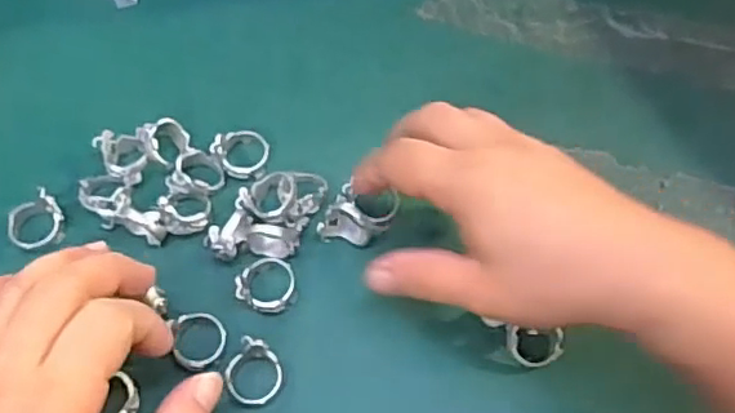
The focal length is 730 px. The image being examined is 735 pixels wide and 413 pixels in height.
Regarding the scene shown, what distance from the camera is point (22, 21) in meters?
0.419

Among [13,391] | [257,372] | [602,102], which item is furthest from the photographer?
[602,102]

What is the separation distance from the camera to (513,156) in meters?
0.280

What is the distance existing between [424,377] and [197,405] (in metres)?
0.106

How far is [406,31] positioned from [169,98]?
0.461 ft

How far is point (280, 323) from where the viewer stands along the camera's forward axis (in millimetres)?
339

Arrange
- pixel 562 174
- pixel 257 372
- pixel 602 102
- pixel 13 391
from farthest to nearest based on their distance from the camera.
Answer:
pixel 602 102, pixel 257 372, pixel 562 174, pixel 13 391

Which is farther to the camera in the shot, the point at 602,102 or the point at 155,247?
the point at 602,102

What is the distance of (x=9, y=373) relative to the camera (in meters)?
0.246

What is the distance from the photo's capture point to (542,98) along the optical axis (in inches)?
15.79

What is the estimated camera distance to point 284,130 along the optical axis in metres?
0.390

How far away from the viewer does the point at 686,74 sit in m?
0.406

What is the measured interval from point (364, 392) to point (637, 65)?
0.779 feet

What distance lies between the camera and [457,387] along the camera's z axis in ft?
1.077

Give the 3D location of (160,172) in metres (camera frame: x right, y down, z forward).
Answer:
(-0.106, -0.017, 0.370)

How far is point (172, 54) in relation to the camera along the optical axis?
413mm

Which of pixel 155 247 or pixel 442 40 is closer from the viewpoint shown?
pixel 155 247

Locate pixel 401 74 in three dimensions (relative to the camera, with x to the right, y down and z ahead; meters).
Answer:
(0.019, -0.074, 0.410)

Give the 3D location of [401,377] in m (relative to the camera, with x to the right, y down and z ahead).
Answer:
(0.015, 0.077, 0.329)

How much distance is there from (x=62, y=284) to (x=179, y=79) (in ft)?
0.571

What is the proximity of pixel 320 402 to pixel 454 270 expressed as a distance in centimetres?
9.1

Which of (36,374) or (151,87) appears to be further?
(151,87)

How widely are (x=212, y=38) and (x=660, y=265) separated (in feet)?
0.905
